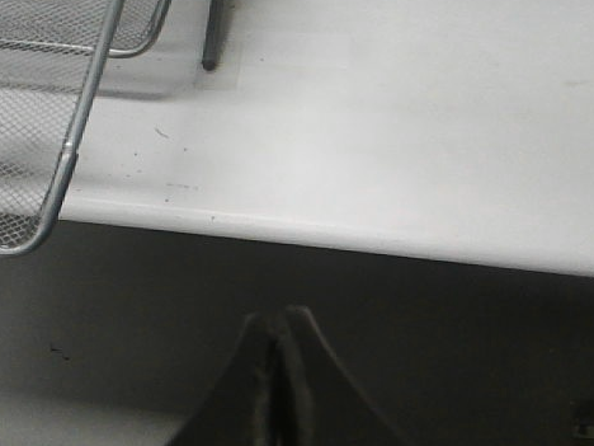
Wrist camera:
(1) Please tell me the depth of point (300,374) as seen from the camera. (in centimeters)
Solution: 8.9 centimeters.
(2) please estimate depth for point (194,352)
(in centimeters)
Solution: 111.8 centimeters.
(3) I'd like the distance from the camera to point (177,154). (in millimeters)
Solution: 403 millimeters.
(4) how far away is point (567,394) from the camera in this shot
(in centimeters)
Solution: 103.5 centimeters.
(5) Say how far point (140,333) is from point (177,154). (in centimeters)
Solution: 80.1 centimeters.
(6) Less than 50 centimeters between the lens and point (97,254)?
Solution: No.
